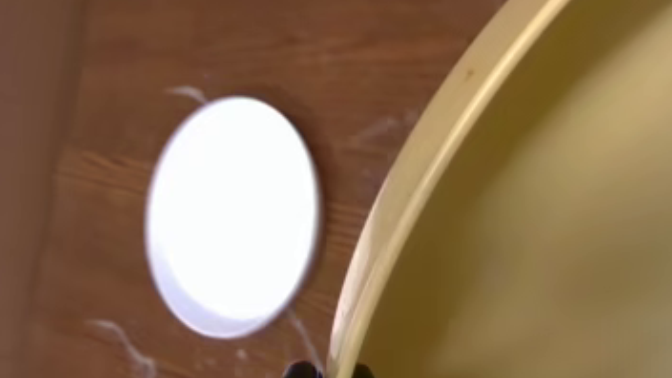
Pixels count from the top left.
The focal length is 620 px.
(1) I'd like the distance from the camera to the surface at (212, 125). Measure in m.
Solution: 0.506 m.
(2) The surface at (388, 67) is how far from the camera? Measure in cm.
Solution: 43.6 cm.
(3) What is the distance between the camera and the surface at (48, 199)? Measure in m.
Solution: 0.683 m.
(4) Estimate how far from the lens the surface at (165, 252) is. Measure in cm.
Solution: 53.1 cm.
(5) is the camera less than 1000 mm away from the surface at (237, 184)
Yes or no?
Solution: Yes.
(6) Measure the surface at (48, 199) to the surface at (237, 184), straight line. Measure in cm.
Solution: 30.9 cm.
